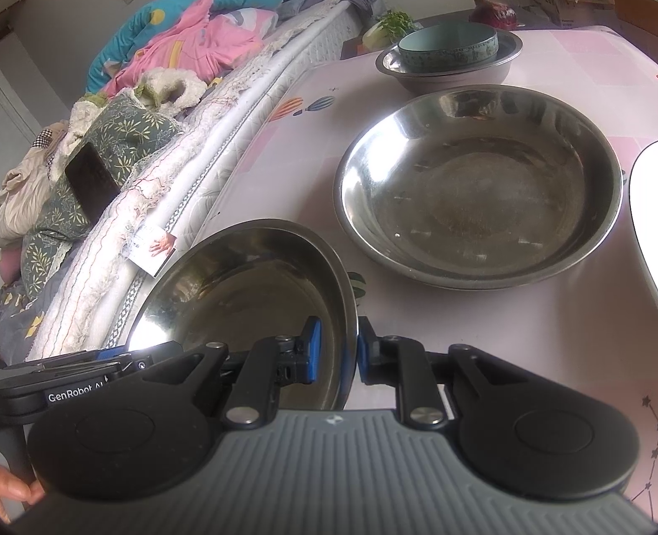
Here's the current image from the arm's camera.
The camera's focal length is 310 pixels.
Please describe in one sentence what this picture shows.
A black gripper with blue-tipped jaws holds the rim of a tilted metal bowl over a pale pink table bearing other bowls, beside a bed piled with clothing and bedding.
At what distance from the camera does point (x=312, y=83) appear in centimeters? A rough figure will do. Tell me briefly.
From where the picture was taken, point (x=312, y=83) is about 46 centimetres away.
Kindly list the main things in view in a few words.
Gripper, metal bowls, teal bowl, table, bed, fabrics, dark phone-like object
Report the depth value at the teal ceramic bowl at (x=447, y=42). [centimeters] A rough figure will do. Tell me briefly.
The camera is separated from the teal ceramic bowl at (x=447, y=42) by 29 centimetres.
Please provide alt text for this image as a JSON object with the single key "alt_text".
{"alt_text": "A black gripper at a metal bowl on a pink-covered table, with more bowls nearby and a cluttered bed on the left."}
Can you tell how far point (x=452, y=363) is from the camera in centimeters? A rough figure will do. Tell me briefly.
Point (x=452, y=363) appears at a camera distance of 8 centimetres.
